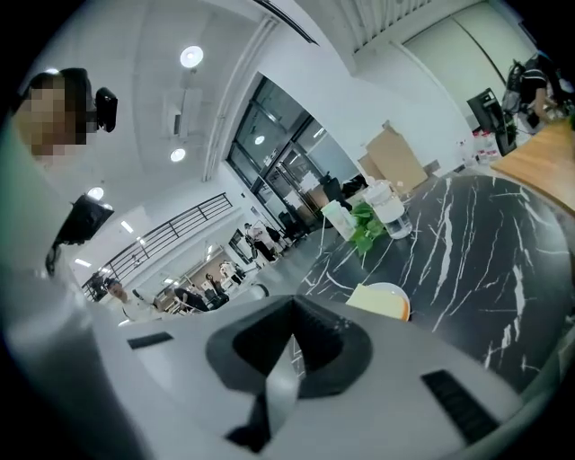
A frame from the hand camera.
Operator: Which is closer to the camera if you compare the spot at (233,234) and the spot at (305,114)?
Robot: the spot at (305,114)
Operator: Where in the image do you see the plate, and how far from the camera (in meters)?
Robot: (400,292), 0.21 meters
